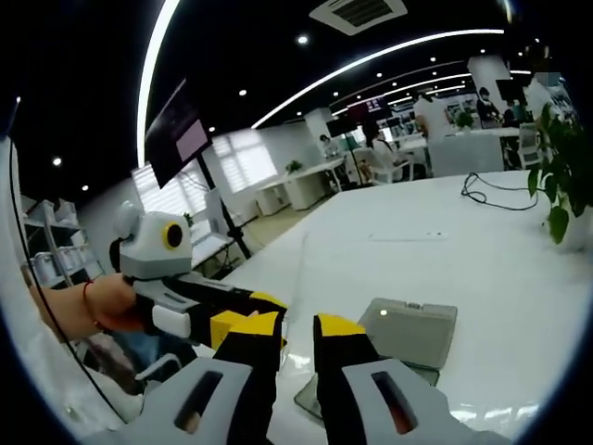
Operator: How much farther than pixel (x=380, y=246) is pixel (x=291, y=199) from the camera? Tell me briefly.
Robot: About 375.9 cm further away.
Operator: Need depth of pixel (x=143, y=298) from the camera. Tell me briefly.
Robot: It's about 11.3 cm away.
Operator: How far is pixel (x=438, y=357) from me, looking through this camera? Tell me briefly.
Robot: I'd say 16.4 cm.
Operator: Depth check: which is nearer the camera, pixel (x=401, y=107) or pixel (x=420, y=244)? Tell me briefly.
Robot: Should be pixel (x=420, y=244).
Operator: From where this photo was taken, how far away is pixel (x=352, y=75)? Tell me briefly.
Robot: The camera is 381.5 cm from pixel (x=352, y=75).
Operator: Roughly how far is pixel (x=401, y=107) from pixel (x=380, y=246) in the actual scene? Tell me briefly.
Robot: I get 672.1 cm.
